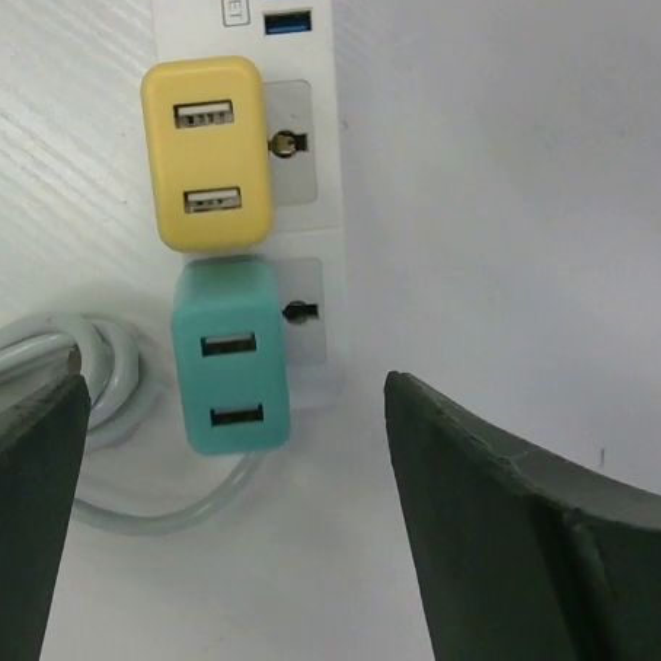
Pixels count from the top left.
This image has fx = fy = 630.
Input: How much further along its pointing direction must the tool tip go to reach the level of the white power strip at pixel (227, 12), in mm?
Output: 86
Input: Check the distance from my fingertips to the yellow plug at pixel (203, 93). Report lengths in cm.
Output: 6.5
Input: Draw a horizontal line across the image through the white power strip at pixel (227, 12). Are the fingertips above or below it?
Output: below
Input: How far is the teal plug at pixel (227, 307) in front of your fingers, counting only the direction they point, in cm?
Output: 1.0
